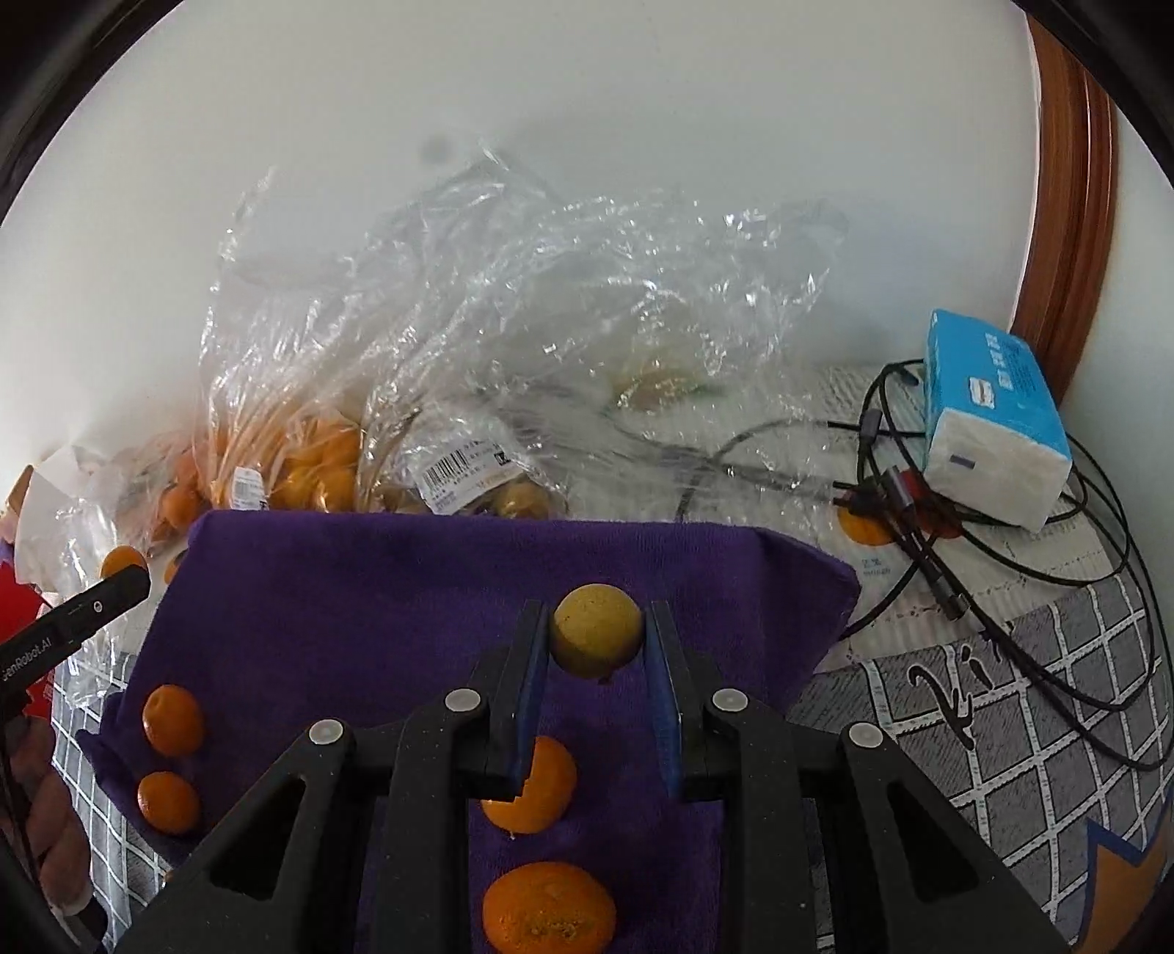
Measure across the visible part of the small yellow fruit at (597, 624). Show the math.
True span ~ 2.4 cm
Endpoints: (592, 678), (602, 584)
Span in pixels = sqrt((602 - 592)**2 + (678 - 584)**2) = 95 px
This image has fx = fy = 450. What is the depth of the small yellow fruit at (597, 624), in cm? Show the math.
Depth = focal length * true span / span in pixels = 450 * 2.4 / 95 = 11.4 cm
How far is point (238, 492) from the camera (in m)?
0.248
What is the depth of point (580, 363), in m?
0.231
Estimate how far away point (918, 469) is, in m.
0.202
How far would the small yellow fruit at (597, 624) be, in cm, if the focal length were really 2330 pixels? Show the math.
Depth = focal length * true span / span in pixels = 2330 * 2.4 / 95 = 58.9 cm
